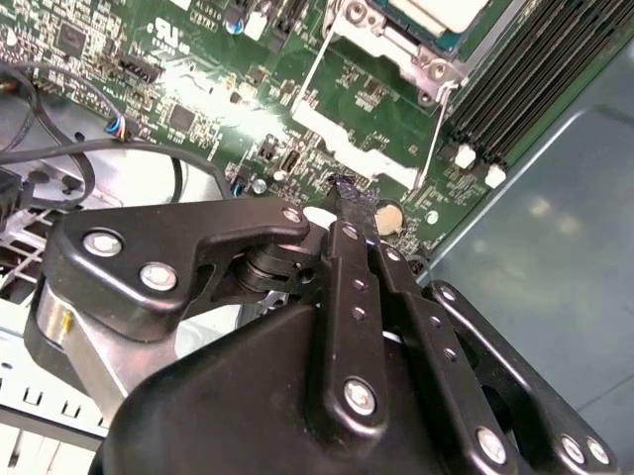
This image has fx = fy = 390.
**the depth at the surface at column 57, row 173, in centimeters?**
23.6

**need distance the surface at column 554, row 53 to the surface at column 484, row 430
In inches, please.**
7.2

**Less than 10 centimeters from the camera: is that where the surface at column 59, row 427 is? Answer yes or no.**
No.

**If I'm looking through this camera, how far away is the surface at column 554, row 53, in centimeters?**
18.0

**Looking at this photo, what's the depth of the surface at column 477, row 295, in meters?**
0.193

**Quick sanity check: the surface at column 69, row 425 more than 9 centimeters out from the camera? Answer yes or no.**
Yes.

